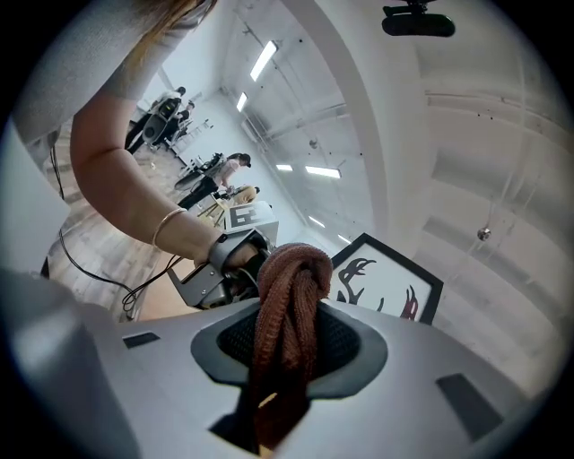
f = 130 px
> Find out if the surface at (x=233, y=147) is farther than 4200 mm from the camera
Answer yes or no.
Yes.
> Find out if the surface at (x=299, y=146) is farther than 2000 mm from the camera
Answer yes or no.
Yes.
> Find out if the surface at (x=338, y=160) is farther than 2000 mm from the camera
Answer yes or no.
Yes.
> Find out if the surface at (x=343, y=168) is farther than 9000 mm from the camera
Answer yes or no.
No.
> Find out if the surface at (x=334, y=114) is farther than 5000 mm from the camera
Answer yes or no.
No.
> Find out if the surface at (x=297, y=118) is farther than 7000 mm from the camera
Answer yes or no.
No.
